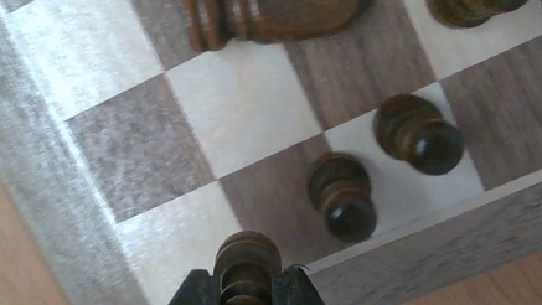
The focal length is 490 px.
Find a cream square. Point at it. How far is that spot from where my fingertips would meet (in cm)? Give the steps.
Where the fingertips would meet: at (244, 292), depth: about 9.5 cm
Cream square: at (82, 35), depth: about 12.2 cm
Ahead = object depth - fingertip depth = 12.2 - 9.5 = 2.7 cm
Right of the fingertips: about -4.0 cm
Down from the fingertips: about -5.5 cm
Distance = sqrt(ahead^2 + right^2 + down^2) = sqrt(2.7^2 + (-4.0)^2 + (-5.5)^2) = 7.3 cm
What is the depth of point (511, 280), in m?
0.150
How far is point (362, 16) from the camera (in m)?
0.116
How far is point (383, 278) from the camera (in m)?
0.127
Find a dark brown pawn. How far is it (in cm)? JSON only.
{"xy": [413, 133], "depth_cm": 10.1}
